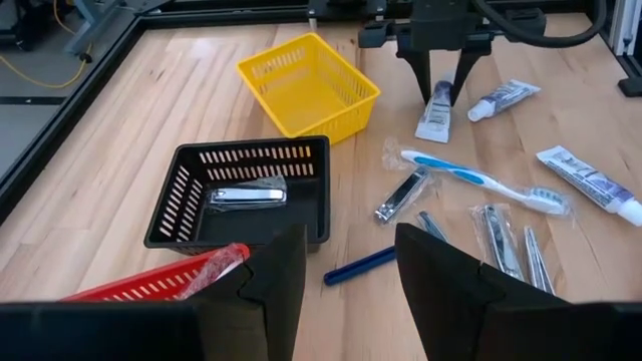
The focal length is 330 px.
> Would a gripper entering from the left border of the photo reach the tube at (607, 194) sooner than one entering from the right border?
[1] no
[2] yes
[1]
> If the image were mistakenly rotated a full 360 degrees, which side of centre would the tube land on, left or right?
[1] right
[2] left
[1]
